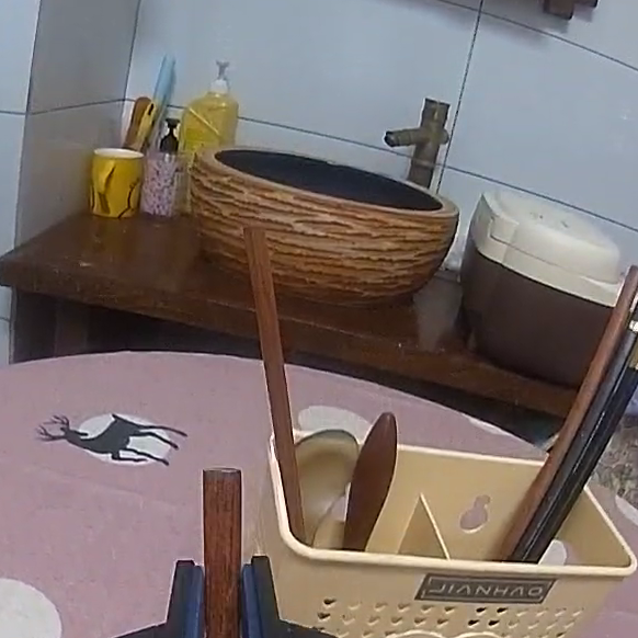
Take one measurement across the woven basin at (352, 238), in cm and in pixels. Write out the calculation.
Actual span ~ 34.1 cm
Opposite edges: (191, 198), (442, 260)
Span in pixels = sqrt((442 - 191)**2 + (260 - 198)**2) = 259 px
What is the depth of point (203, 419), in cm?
55.6
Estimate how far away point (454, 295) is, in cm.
100.4
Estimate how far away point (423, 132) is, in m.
0.99
